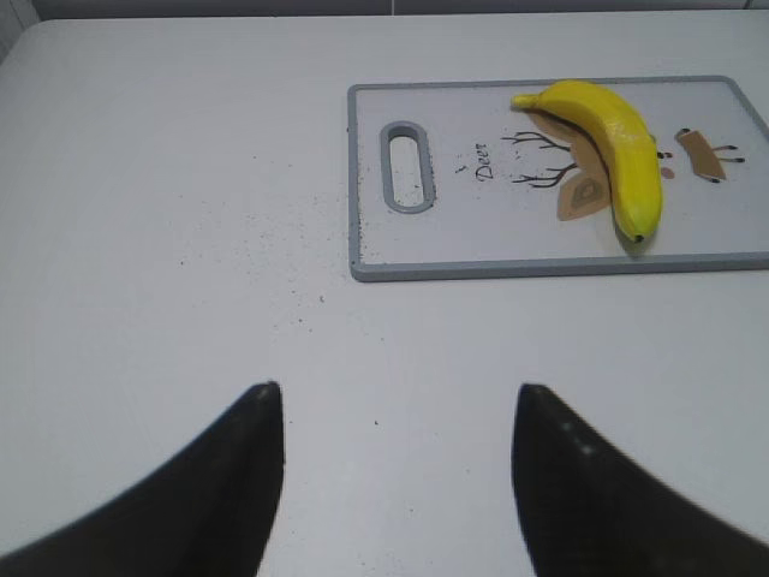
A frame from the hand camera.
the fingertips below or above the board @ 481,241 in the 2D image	Below.
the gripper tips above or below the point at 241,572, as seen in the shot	Above.
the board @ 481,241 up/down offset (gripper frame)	0.058 m down.
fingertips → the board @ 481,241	0.327 m.
